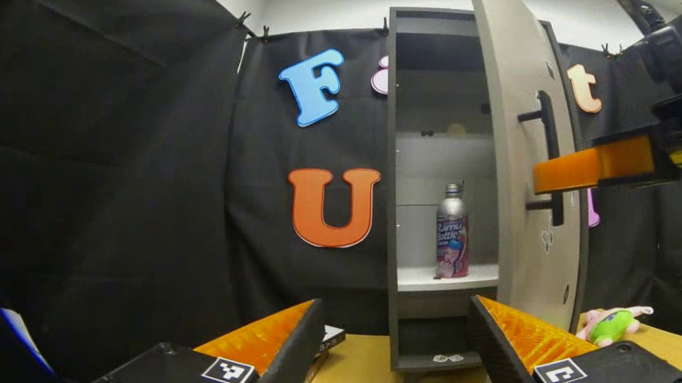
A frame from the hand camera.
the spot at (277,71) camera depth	1.079 m
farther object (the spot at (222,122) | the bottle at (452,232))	the spot at (222,122)
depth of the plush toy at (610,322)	0.423 m
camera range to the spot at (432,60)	0.640 m
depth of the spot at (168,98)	0.772 m
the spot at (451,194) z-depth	0.506 m
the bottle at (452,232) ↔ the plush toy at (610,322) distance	0.550 m
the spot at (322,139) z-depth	0.994 m
